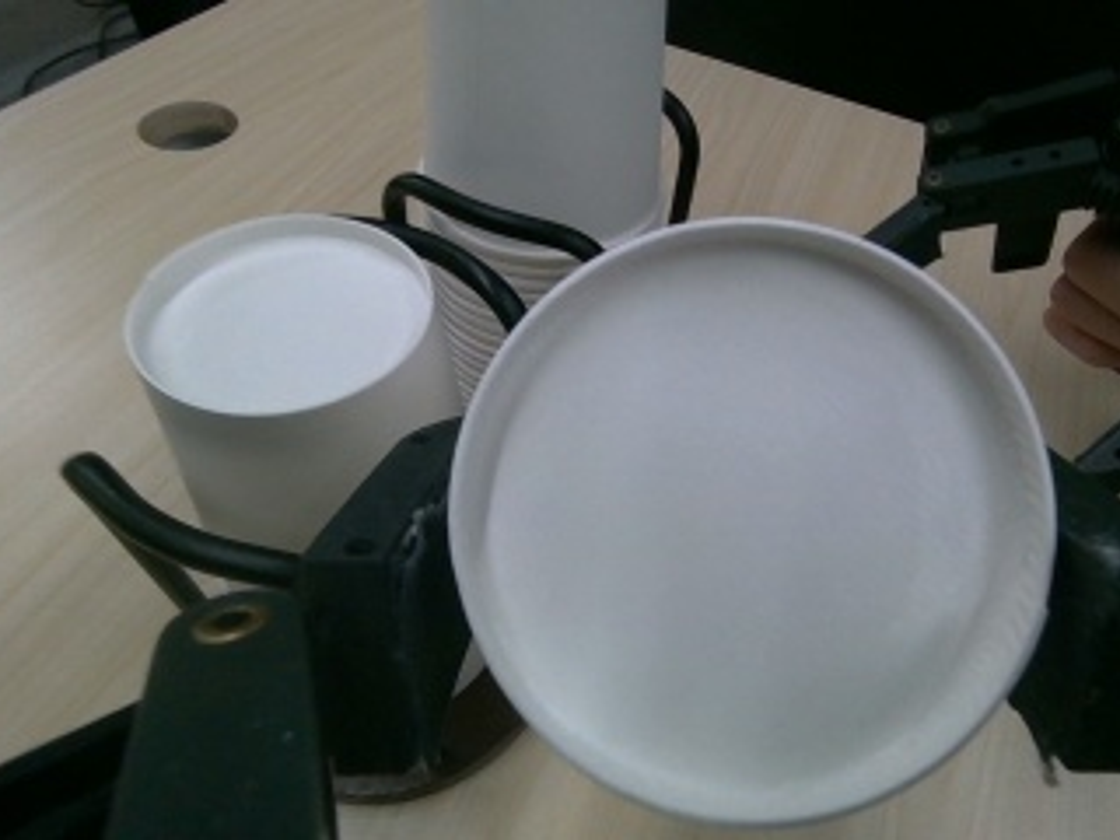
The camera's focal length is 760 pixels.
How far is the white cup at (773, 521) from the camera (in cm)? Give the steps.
Physical size ≈ 5.7 cm
Opposite edges: (449, 521), (1055, 521)
Size in the image = 1055 − 449 = 606 px
Depth = focal length × physical size ÷ size in the image = 760 × 5.7 ÷ 606 = 7.1 cm
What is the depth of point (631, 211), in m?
0.214
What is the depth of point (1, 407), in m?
0.285
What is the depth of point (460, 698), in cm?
22.8
